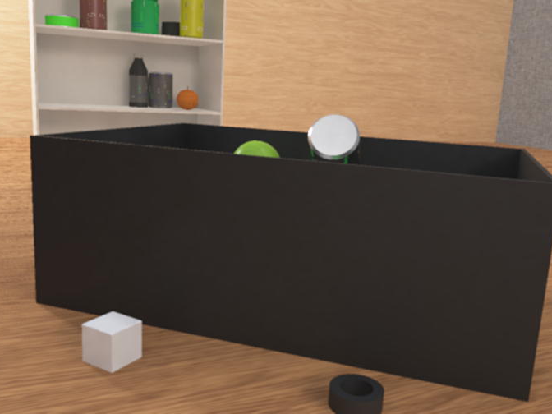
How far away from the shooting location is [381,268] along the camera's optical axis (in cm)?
58.7

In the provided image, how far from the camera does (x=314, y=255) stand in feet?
1.996

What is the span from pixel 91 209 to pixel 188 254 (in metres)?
0.137

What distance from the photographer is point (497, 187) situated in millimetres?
536

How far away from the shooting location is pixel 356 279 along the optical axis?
598 millimetres

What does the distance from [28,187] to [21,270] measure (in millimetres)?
716

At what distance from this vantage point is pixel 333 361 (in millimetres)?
623

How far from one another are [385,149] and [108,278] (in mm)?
502

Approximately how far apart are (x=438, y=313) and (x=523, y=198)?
0.142 m

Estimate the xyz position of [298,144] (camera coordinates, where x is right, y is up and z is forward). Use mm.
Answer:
(40, 110, 1002)

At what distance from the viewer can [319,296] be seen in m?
0.615

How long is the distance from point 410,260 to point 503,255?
3.48 inches

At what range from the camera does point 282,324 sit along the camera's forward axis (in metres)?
0.635

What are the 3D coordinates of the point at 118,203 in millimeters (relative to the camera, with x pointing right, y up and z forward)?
(-188, 4, 677)

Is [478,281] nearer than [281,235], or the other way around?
[478,281]

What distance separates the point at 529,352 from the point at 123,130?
2.103 ft

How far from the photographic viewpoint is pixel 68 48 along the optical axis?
1700 mm

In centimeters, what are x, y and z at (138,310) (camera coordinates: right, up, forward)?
(-16.9, -12.6, 69.6)

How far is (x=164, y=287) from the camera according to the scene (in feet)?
2.222
